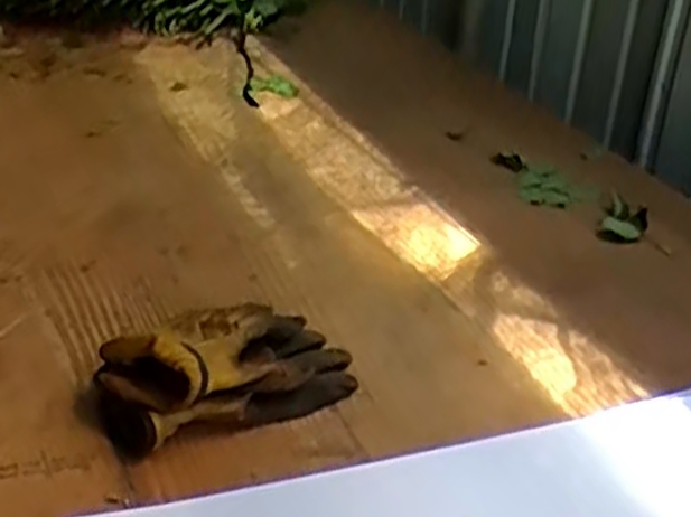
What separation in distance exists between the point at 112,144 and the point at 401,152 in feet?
1.23

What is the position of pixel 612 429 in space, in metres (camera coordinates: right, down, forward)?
(0.213, 0.137, 0.700)

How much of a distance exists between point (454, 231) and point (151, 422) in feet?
1.55

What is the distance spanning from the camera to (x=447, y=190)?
3.619 feet

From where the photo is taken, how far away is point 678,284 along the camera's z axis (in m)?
0.93

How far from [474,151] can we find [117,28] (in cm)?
64.7

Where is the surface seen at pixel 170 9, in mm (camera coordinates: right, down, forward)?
(-283, -404, 1429)

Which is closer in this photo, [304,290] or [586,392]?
[586,392]

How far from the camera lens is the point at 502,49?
1.68 m

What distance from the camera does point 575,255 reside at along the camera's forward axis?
976 mm

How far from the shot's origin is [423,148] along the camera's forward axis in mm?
1199

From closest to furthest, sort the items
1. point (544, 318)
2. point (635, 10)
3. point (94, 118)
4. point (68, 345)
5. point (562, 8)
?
point (68, 345) → point (544, 318) → point (94, 118) → point (635, 10) → point (562, 8)

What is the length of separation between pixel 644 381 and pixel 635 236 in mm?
274

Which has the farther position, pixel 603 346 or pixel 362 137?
pixel 362 137

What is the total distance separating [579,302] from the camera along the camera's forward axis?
0.90 metres

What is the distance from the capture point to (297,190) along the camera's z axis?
106.3 cm

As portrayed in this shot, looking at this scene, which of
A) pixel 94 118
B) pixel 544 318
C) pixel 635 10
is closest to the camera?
pixel 544 318

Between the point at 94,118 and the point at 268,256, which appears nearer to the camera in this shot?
the point at 268,256

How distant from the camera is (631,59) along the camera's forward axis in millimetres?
1406

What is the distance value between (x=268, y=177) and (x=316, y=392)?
44.6 cm

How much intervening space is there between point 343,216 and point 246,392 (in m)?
0.36

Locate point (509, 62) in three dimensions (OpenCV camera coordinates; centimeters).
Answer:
(31.4, -37.7, 168.0)

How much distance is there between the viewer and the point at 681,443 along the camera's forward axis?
2.294ft
